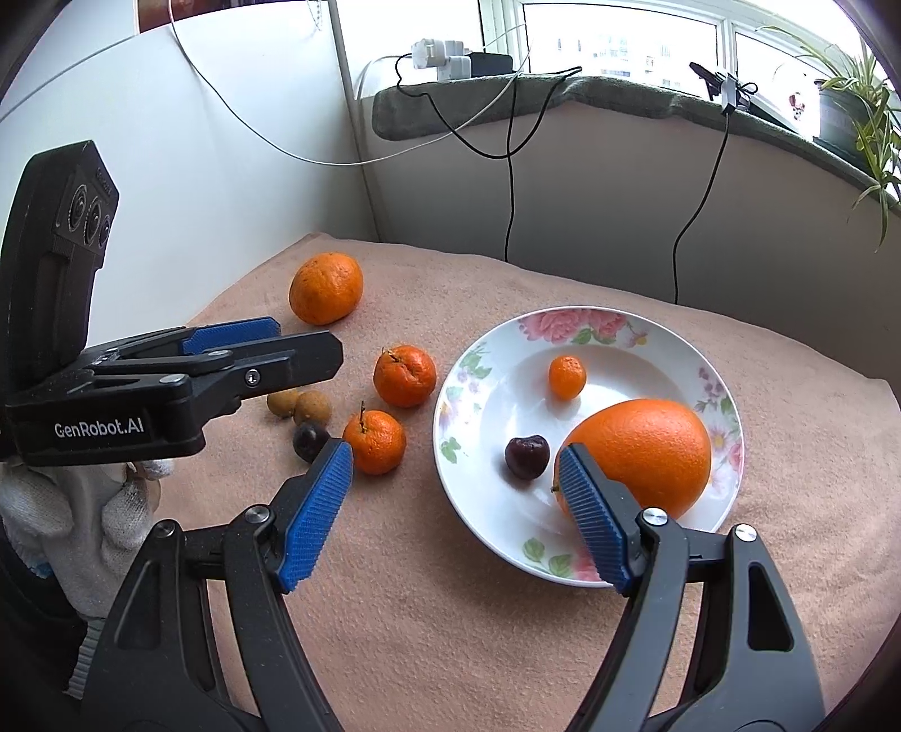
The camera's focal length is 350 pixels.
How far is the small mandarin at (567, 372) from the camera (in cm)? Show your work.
Real size: about 2.8 cm
Edge pixels: (567, 355), (567, 401)
Apparent size = 401 - 355 = 46 px
Depth = focal length * real size / apparent size = 350 * 2.8 / 46 = 21.3 cm
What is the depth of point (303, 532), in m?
0.071
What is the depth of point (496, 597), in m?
0.134
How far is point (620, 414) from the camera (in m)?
0.133
